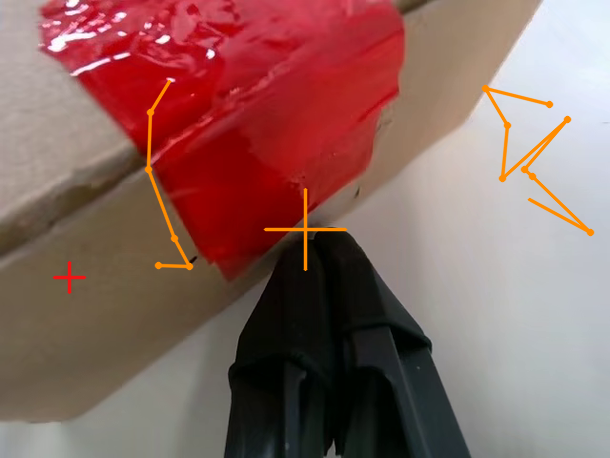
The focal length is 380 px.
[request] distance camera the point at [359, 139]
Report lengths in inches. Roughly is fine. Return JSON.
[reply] {"value_in": 3}
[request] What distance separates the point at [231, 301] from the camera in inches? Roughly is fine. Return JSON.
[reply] {"value_in": 4}
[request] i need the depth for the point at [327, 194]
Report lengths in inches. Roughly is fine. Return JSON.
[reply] {"value_in": 3}
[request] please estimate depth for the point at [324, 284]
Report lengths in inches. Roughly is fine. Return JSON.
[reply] {"value_in": 3}
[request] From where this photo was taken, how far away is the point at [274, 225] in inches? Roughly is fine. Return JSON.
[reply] {"value_in": 3}
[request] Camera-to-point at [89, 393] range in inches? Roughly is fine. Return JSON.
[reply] {"value_in": 3}
